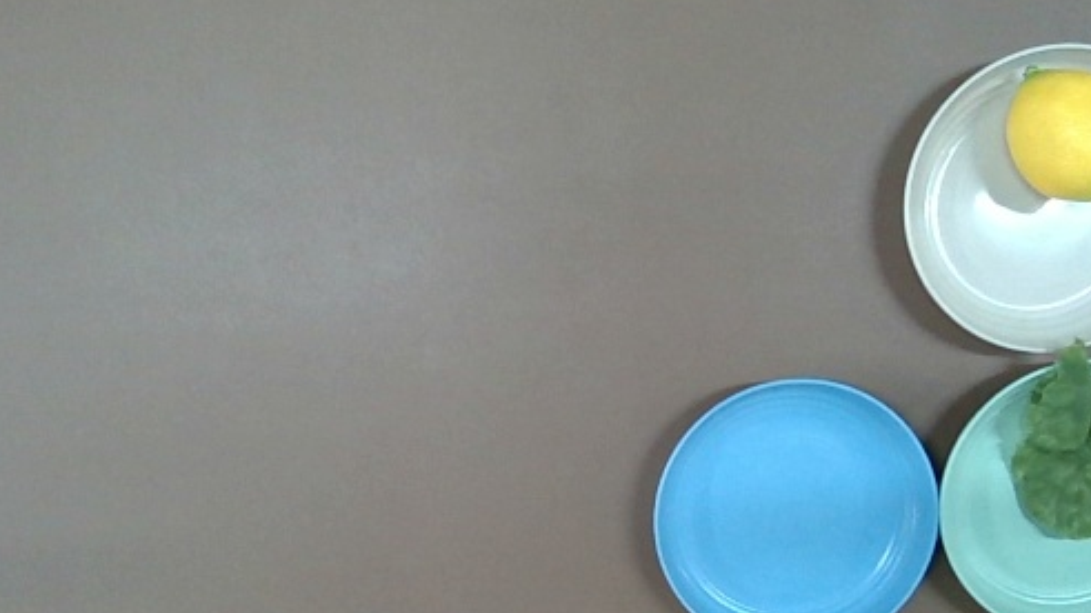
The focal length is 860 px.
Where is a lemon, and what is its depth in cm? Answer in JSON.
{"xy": [1069, 134], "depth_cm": 52.0}
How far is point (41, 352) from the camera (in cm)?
62.2
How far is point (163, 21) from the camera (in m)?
0.58
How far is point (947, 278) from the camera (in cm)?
58.4
